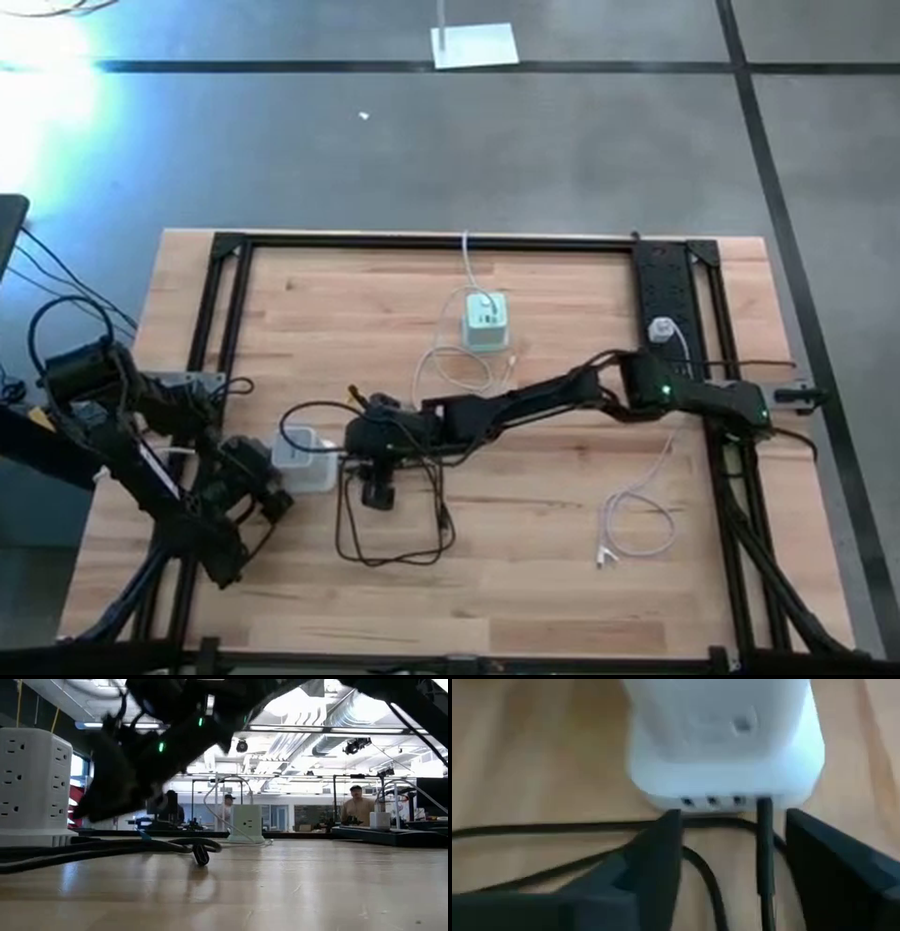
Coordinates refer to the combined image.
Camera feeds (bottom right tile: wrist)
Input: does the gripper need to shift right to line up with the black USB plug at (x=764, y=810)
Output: yes
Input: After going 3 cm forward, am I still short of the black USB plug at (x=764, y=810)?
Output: no
